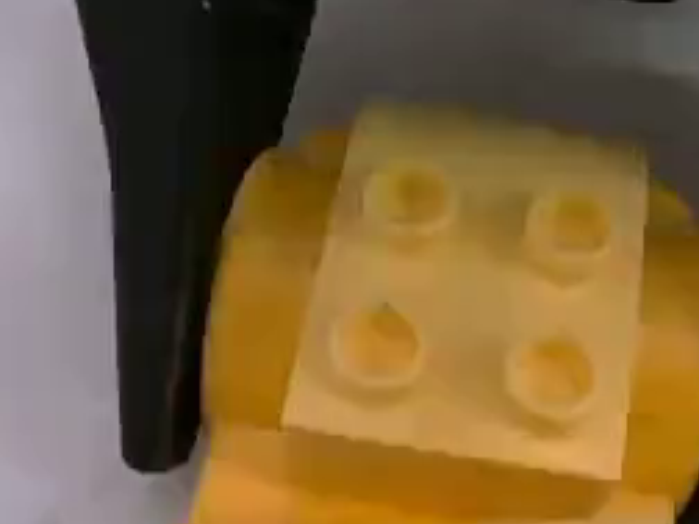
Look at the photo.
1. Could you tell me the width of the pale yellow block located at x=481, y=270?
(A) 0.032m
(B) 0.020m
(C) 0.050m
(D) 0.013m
(A) 0.032m
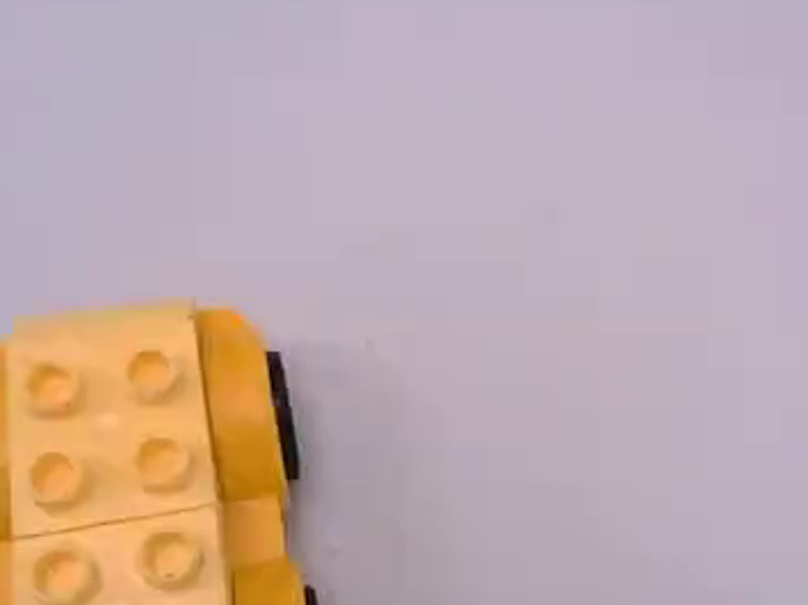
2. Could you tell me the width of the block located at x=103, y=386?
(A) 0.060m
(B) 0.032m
(B) 0.032m
